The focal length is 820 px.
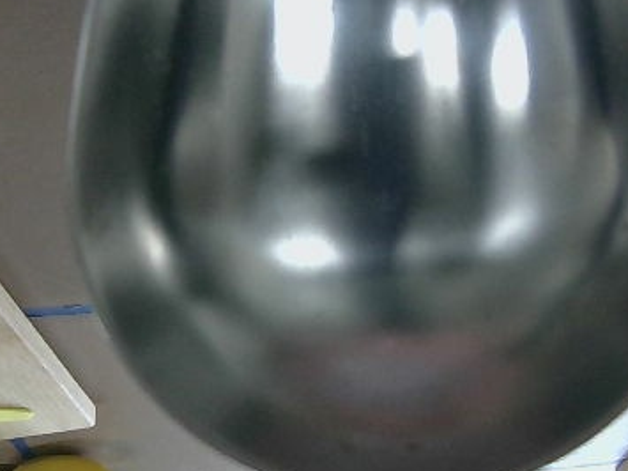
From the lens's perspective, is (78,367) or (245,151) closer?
(245,151)

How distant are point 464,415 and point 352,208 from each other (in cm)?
3.0

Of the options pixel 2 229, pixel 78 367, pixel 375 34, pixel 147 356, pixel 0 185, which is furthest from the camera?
pixel 78 367

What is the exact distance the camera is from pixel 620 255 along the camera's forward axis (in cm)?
10.0

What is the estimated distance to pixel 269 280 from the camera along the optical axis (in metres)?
0.09

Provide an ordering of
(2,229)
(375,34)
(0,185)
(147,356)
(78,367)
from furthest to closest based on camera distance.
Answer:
1. (78,367)
2. (2,229)
3. (0,185)
4. (147,356)
5. (375,34)

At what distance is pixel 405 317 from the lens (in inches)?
3.69

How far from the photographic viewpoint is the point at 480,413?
10.0 centimetres

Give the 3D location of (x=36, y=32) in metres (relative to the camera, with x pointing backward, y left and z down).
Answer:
(-0.303, 0.102, -0.075)

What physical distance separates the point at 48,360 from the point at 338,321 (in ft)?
1.44

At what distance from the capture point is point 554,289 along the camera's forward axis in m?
0.10

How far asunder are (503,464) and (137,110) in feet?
0.21

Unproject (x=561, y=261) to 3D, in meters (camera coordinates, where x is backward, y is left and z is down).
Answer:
(-0.097, -0.029, 0.003)

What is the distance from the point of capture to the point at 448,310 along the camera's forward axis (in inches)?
3.70

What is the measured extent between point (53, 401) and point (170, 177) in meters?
0.47

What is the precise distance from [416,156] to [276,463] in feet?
0.15

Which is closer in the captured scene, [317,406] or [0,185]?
[317,406]

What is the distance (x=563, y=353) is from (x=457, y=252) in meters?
0.02

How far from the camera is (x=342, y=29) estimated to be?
0.289 feet

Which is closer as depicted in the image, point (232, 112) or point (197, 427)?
point (232, 112)

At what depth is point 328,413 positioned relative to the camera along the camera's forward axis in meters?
0.10

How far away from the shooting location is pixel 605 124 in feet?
0.32

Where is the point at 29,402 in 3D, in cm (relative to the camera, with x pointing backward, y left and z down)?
(-52.5, 18.4, 10.8)
